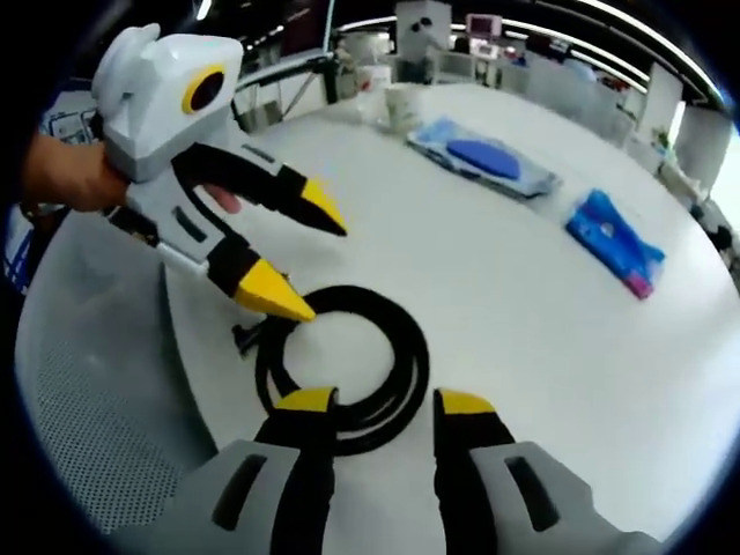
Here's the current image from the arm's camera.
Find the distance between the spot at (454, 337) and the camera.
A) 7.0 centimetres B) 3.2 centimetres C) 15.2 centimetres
C)
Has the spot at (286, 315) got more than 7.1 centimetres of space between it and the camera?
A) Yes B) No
A)
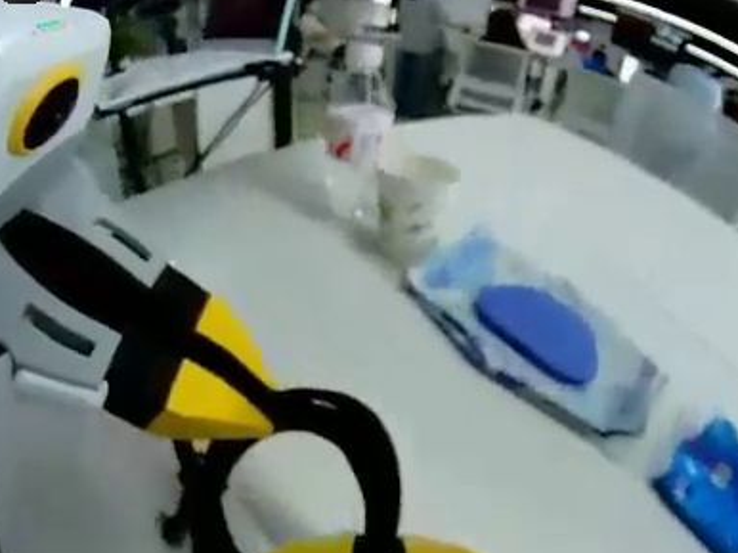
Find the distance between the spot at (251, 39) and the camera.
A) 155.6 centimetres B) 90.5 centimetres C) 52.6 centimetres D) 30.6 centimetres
C)
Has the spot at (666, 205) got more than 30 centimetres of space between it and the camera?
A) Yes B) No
A)
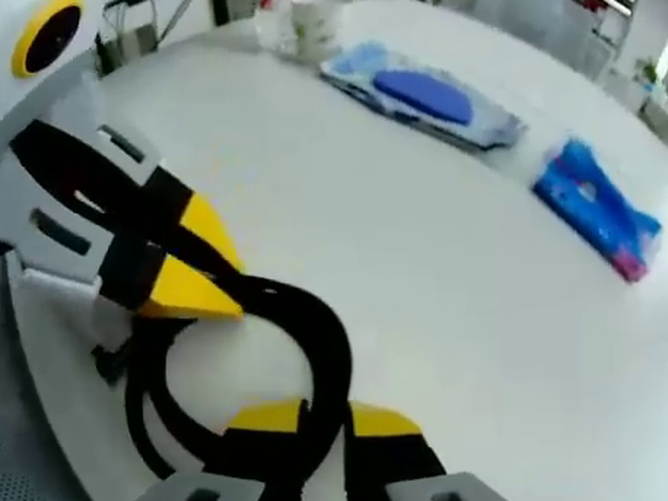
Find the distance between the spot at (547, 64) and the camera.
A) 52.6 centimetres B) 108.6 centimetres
A)
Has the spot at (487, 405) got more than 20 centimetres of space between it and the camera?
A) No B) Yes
A)
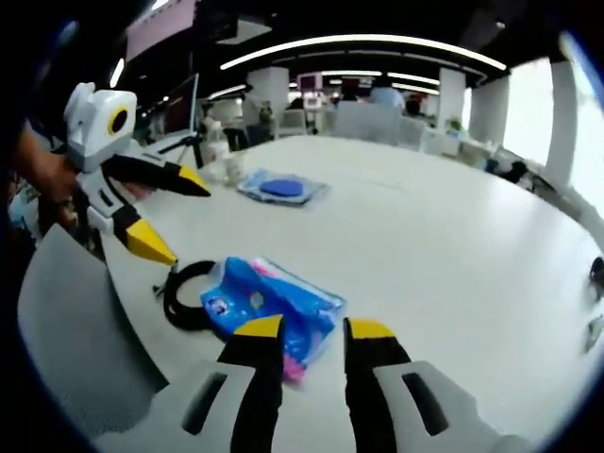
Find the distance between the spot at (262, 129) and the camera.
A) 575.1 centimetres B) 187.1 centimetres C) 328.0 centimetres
C)
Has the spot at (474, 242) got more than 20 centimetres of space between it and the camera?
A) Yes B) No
A)
